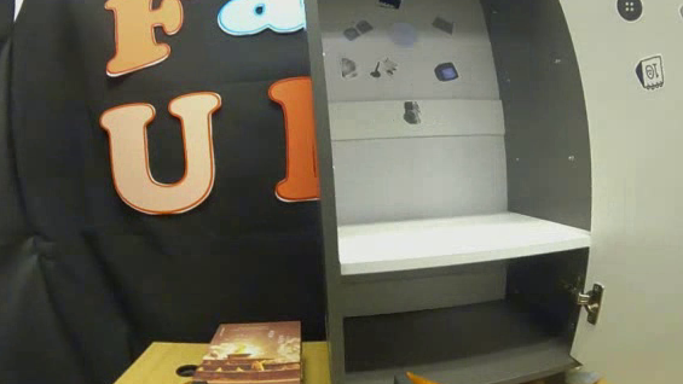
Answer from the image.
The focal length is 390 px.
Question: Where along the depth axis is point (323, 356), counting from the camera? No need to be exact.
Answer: 0.81 metres.

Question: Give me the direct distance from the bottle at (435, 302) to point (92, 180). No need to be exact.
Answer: This image doesn't seem to have a bottle in it.

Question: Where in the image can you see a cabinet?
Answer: (429, 158)

